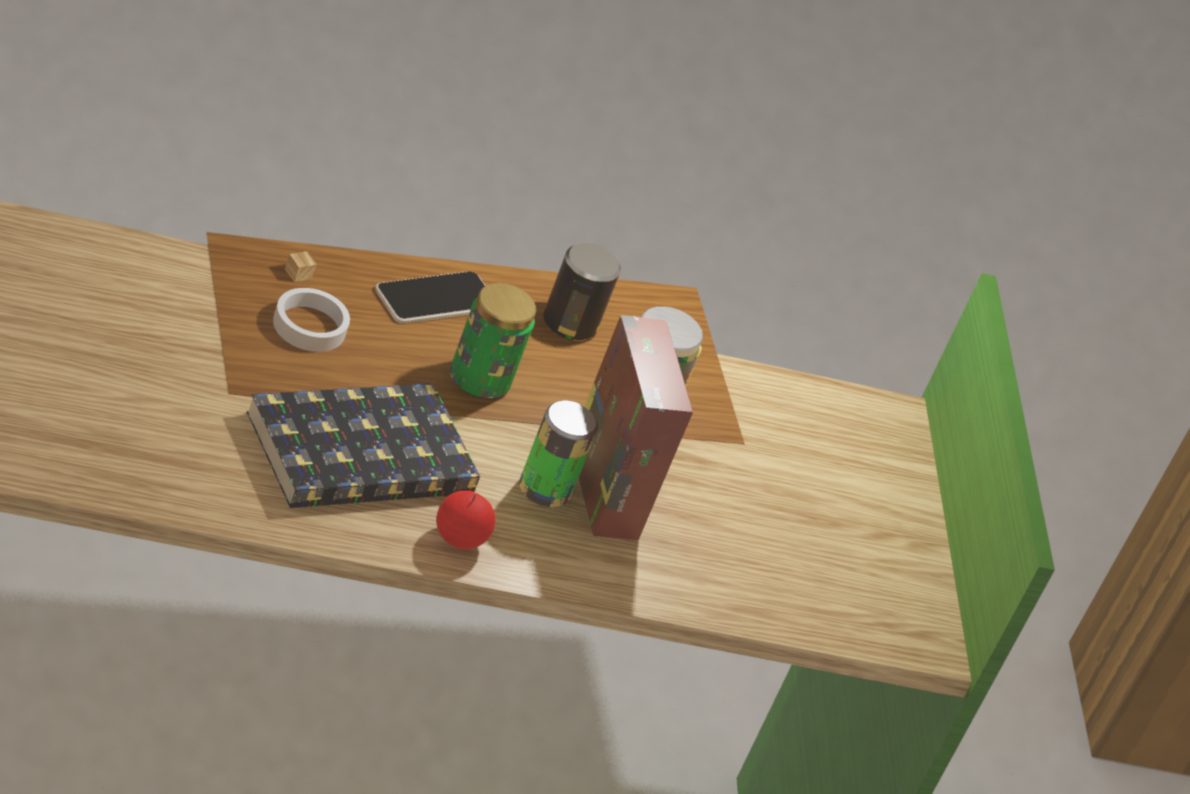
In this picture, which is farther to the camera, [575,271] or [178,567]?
[178,567]

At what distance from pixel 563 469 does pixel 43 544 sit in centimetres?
116.9

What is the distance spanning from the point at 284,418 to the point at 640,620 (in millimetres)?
485

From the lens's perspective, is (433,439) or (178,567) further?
(178,567)

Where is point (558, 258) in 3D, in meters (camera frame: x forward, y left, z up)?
(5.476, 0.064, 0.242)

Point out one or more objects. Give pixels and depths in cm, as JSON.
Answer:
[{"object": "can", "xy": [581, 291], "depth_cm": 396.5}]

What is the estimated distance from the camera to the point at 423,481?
369.5 centimetres

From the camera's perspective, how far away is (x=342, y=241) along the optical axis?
209.98 inches

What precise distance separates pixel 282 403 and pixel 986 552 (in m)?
0.87

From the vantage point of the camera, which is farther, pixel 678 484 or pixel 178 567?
pixel 178 567

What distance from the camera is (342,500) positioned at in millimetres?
3661

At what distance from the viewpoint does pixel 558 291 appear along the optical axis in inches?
157.08

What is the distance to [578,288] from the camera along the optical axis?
3964 mm

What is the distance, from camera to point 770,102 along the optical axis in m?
6.05

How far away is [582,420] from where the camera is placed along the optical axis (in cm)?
371.6

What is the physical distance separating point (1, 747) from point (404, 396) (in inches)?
35.33

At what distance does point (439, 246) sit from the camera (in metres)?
5.40

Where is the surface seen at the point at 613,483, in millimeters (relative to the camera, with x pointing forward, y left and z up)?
(3705, -22, -103)
